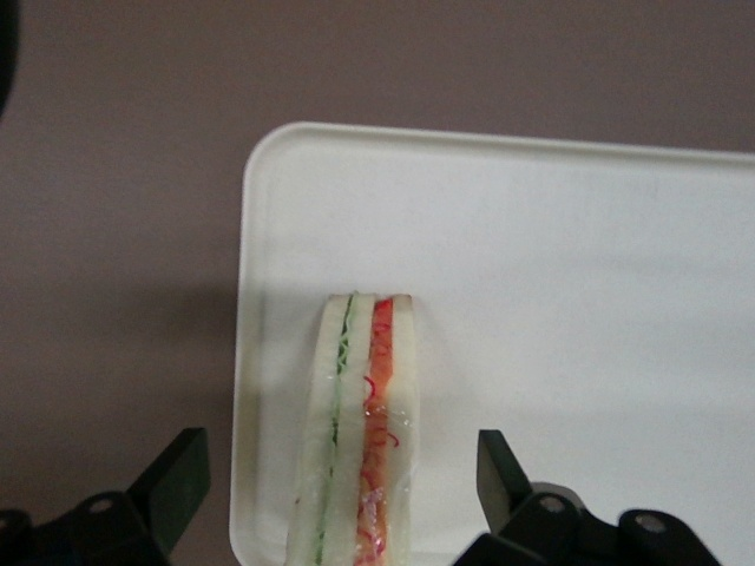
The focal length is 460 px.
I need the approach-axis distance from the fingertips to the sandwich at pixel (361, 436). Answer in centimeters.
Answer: about 1.2 cm
